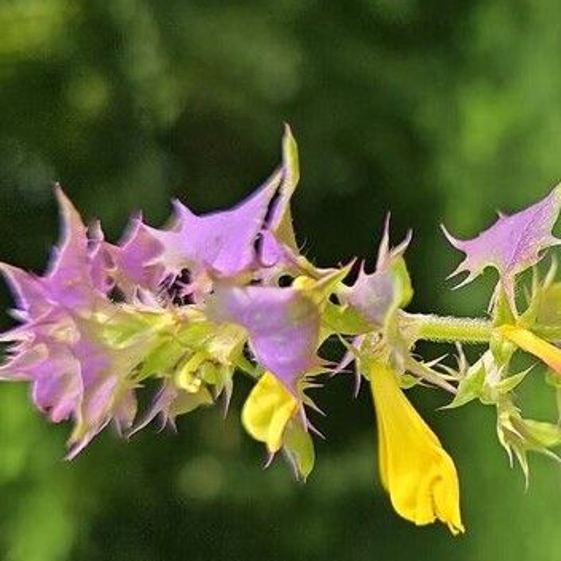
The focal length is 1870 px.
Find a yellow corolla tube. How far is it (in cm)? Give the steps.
Location: (411, 456)
Edges: (373, 362), (455, 533)
Size in pixels = sqrt((455 - 373)^2 + (533 - 362)^2) = 190 px
True size ≈ 1.7 cm
Distance from the camera = focal length * true size / size in pixels = 1870 * 1.7 / 190 = 16.7 cm
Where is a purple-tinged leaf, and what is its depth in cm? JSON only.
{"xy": [513, 239], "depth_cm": 17.4}
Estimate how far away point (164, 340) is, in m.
0.167
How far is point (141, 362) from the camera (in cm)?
16.9
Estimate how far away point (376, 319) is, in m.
0.164
